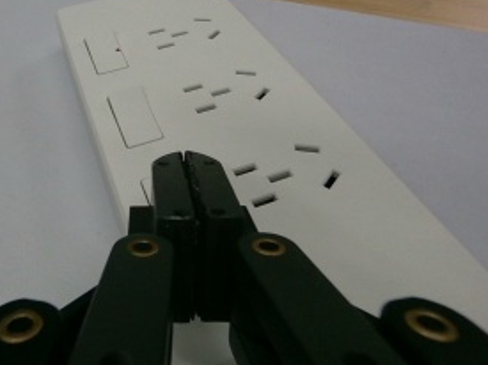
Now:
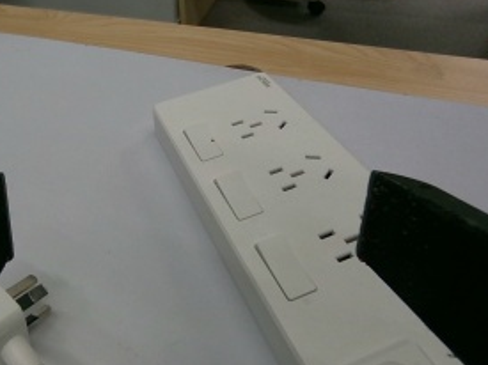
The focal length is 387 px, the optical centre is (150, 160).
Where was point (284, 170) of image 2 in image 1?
[204, 88]
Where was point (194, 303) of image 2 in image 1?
[60, 260]
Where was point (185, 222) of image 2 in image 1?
[74, 156]
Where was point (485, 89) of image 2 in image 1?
[478, 21]
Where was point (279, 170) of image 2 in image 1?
[197, 88]
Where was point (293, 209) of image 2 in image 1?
[205, 136]
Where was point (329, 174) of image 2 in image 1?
[262, 94]
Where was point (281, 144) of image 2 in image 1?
[207, 57]
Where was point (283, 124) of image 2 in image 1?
[214, 34]
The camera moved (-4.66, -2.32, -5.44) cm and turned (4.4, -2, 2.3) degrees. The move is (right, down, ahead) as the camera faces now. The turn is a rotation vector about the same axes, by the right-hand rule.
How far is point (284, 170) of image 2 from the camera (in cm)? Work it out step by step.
Match in image 1: (204, 88)
Lens distortion: small
Without the rotation = (204, 88) rotated by (-4.4, 2, -2.3) degrees = (215, 116)
Parallax in x = 215 − 284 = -69 px
Pixels from centre = 215 − 150 = 65 px
Depth = (focal length × move right − pixels from centre × move ahead) / parallax = (387 × (-4.66) − 65 × (-5.44)) / (-69) = (-1803.42 − (-353.6)) / (-69) = -1449.82 / (-69) = 21.0 cm
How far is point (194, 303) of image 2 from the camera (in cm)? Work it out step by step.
Match in image 1: (60, 260)
Lens distortion: small
Without the rotation = (60, 260) rotated by (-4.4, 2, -2.3) degrees = (77, 295)
Parallax in x = 77 − 194 = -117 px
Pixels from centre = 77 − 150 = -73 px
Depth = (focal length × move right − pixels from centre × move ahead) / parallax = (387 × (-4.66) − (-73) × (-5.44)) / (-117) = (-1803.42 − 397.12) / (-117) = -2200.54 / (-117) = 18.8 cm
